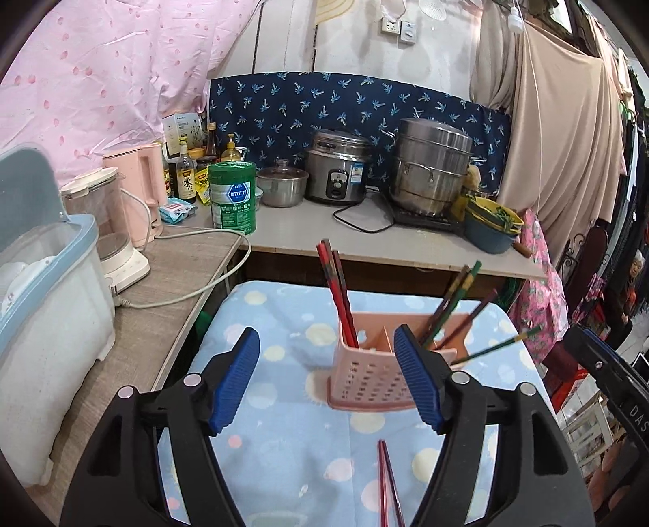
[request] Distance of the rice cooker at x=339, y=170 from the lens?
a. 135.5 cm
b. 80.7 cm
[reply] b. 80.7 cm
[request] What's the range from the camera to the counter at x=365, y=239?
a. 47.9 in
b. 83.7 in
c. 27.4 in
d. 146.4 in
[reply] c. 27.4 in
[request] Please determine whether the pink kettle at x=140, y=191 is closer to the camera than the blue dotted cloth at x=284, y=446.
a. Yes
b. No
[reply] b. No
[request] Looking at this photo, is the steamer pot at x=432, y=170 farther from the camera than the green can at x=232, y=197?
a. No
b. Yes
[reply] b. Yes
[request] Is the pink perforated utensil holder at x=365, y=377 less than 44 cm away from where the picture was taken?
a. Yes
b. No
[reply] a. Yes
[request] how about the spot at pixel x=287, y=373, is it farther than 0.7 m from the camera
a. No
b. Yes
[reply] a. No
